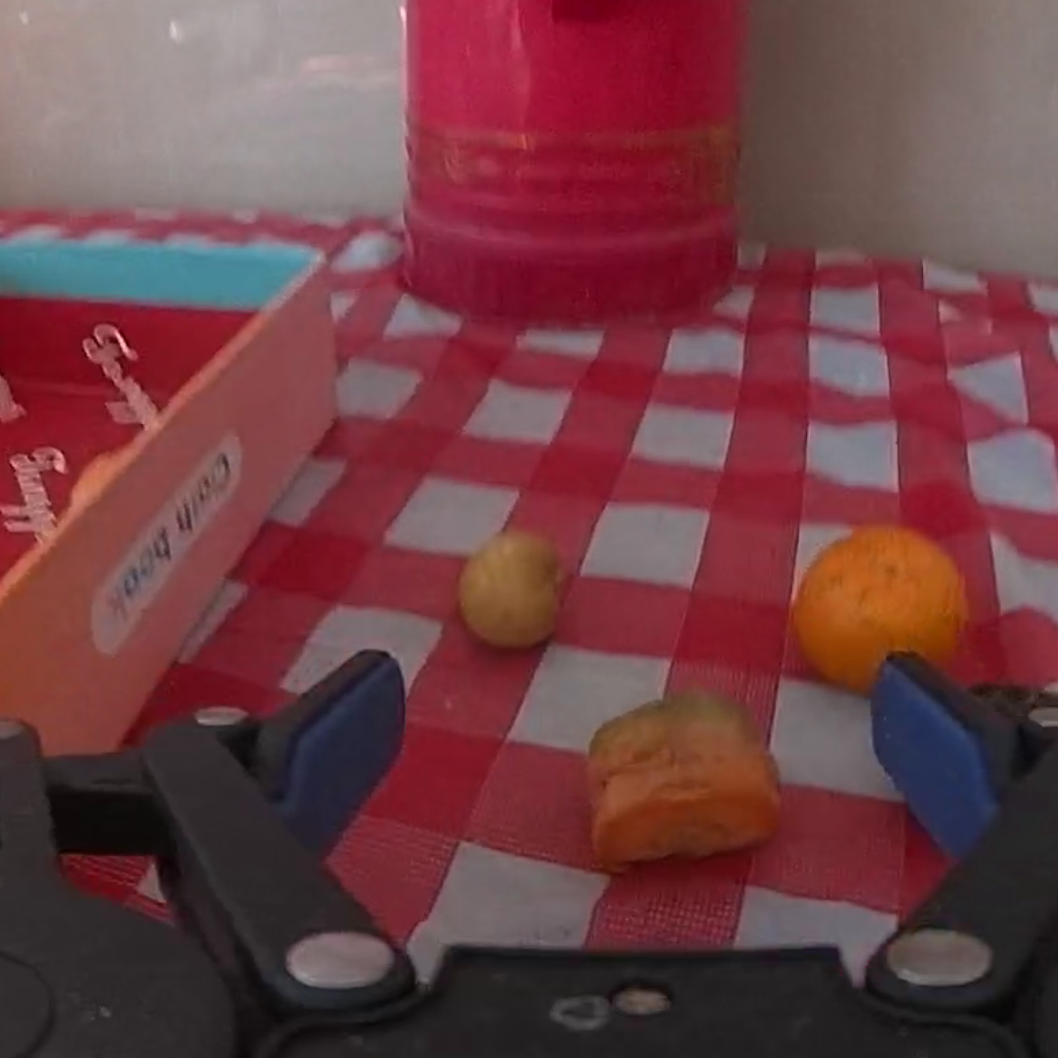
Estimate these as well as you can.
Prompt: Is the claim 'the red cardboard box at (x=29, y=582) is not on the right side of the photo' correct?
a: no
b: yes
Response: b

Prompt: Which direction of camera yaw, right or left, would take the red cardboard box at (x=29, y=582) farther from the middle of the image?
a: left
b: right
Response: b

